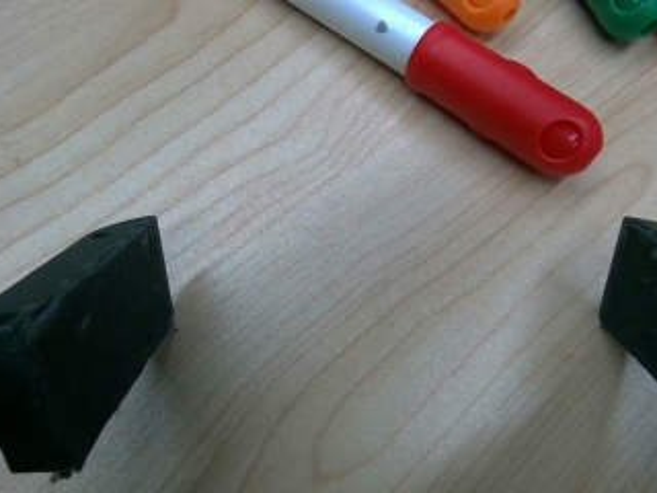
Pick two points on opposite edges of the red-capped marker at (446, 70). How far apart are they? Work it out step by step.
Real size ≈ 1.6 cm
Opposite edges: (429, 96), (469, 37)
Size in the image = √((469 − 429)² + (96 − 37)²) = 71 px
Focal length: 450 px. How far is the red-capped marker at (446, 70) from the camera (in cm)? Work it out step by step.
Distance from the camera = focal length × real size ÷ size in the image = 450 × 1.6 ÷ 71 = 10.1 cm
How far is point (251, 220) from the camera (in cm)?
10.3
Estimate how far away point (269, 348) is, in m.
0.092
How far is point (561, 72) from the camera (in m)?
0.120
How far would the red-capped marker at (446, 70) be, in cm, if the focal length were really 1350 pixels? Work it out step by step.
Distance from the camera = focal length × real size ÷ size in the image = 1350 × 1.6 ÷ 71 = 30.4 cm
